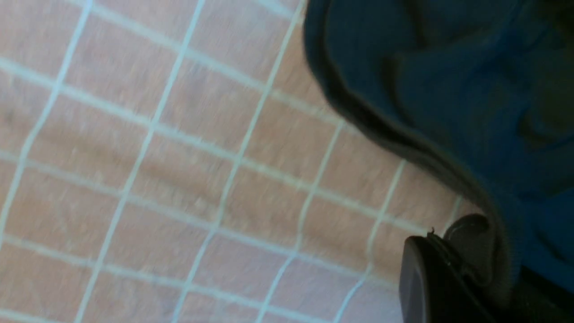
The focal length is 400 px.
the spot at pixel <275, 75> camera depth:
22.3 cm
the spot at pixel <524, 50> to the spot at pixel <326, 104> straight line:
12.6 cm
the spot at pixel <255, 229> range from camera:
23.3 cm
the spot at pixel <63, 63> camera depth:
19.7 cm
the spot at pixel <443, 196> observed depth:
26.0 cm
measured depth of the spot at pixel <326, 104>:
23.2 cm
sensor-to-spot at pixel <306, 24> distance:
22.2 cm
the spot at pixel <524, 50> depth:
24.5 cm
